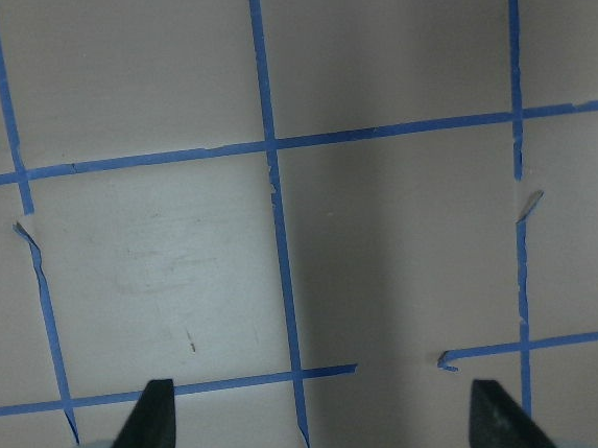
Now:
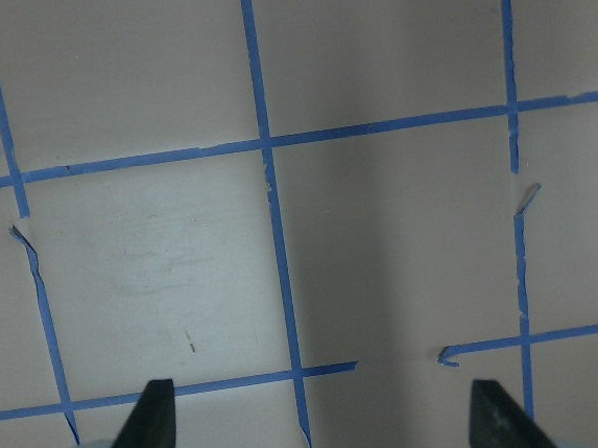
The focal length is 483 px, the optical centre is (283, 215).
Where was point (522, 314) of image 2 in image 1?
[522, 320]
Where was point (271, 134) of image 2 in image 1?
[277, 136]
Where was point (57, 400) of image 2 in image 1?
[57, 397]
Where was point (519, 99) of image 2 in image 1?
[524, 107]
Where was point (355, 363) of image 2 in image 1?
[355, 366]
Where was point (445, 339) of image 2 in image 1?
[444, 344]
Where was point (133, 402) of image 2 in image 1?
[133, 401]
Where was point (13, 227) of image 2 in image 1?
[17, 223]
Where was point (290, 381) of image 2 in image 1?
[290, 382]
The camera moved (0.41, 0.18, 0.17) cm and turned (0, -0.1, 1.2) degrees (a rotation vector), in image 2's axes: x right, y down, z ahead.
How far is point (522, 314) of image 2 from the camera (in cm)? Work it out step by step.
In image 1: (522, 320)
Lens distortion: small
Corrected for the turn = (522, 320) rotated by (0, 0.1, -1.2) degrees = (525, 315)
Parallax in x = 525 − 522 = 3 px, too small to triangulate
Estimated depth ≈ 50.2 cm
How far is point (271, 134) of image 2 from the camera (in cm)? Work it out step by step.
In image 1: (277, 136)
Lens distortion: small
Corrected for the turn = (277, 136) rotated by (0, 0.1, -1.2) degrees = (276, 136)
Parallax in x = 276 − 271 = 5 px, too small to triangulate
Estimated depth ≈ 46.2 cm
